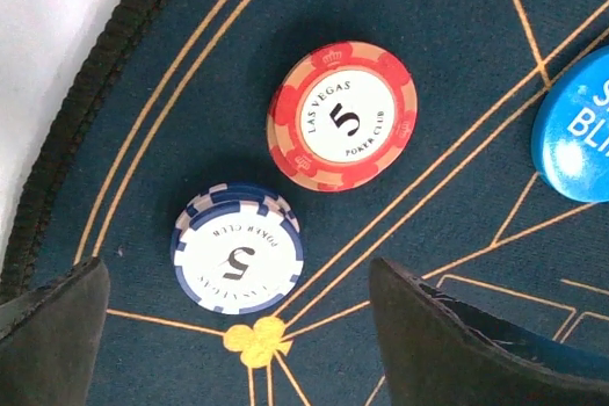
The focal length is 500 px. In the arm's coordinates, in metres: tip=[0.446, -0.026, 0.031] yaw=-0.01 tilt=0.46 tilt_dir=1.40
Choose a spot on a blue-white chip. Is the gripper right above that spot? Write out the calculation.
Blue-white chip: at (237, 249)
Going straight down, the gripper lands at: (233, 258)
Gap right in the picture ≈ 0.001 m
Gap up in the picture ≈ 0.003 m
Picture right, in the arm's axes = (cos(yaw), sin(yaw)) = (cos(-0.01), sin(-0.01)) = (1.000, -0.010)
Picture up, in the arm's axes = (-sin(yaw), cos(yaw)) = (0.010, 1.000)
Move = gap right * picture right + gap up * picture up = 0.001 * (1.000, -0.010) + 0.003 * (0.010, 1.000) = (0.001, 0.003) m
New position = tip + move = (0.446, -0.026) + (0.001, 0.003) = (0.447, -0.023) m
Distance to move = sqrt(0.001^2 + 0.003^2) = 0.003 m
Lined up (within 0.02 m)? 0.003 < 0.02, so yes
